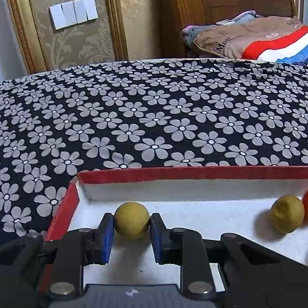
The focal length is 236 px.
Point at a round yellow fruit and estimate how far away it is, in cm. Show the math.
Pixel: (132, 221)
Edge pixels: (123, 235), (140, 203)
Size in the image = sqrt((140 - 123)^2 + (235 - 203)^2) = 36 px
Physical size ≈ 2.3 cm
Distance = focal length * physical size / size in the image = 236 * 2.3 / 36 = 15.1 cm
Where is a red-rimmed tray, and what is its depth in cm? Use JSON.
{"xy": [197, 173], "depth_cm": 17.1}
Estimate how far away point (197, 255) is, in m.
0.079
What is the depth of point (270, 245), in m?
0.150
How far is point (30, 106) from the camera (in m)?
0.365
